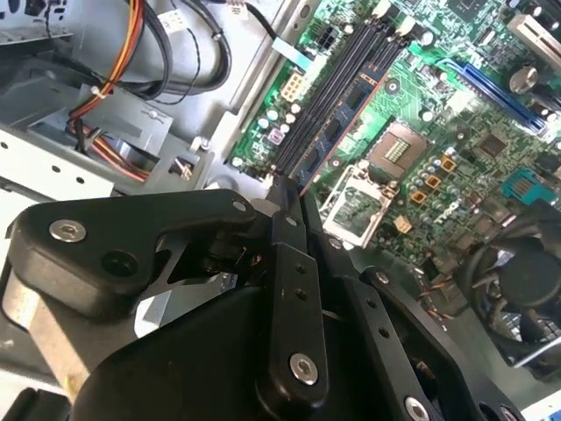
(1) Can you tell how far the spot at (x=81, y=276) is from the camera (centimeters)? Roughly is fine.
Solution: 6 cm
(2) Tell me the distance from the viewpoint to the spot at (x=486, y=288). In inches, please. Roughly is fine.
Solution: 11 in
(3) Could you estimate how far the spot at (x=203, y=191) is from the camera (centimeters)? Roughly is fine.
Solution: 11 cm
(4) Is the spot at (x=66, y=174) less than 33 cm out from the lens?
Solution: Yes
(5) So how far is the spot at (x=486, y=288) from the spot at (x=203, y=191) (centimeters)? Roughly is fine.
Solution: 26 cm
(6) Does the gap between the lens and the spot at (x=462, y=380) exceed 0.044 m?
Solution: Yes
